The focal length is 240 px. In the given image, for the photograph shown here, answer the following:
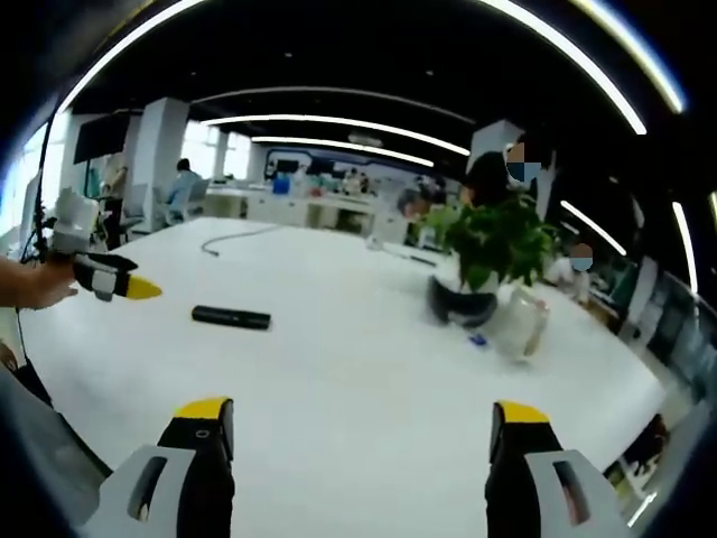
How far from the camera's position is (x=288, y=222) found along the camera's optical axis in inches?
103.51

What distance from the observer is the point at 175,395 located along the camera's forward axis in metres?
0.204

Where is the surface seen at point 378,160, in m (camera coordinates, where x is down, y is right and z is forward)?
(-2.514, 0.341, 4.190)

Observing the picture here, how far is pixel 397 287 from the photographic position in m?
0.653

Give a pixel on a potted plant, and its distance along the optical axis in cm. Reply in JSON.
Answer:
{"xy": [494, 241], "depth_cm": 46.2}

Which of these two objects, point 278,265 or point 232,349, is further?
point 278,265

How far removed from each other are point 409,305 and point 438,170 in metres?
4.448

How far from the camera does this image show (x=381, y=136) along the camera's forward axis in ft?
13.156

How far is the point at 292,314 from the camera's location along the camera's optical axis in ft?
1.426

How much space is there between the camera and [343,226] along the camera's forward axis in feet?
11.025

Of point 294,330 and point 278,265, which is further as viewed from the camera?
point 278,265

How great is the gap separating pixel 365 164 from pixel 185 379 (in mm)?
4725

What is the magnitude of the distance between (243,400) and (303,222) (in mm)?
2616

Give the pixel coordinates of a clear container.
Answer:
[518, 323]

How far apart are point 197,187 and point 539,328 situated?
3.093m

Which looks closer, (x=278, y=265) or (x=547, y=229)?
(x=547, y=229)

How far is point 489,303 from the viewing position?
18.69 inches

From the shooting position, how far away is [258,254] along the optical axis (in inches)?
27.15

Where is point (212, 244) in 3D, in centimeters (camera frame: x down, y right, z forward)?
(-15.2, -51.9, 70.3)
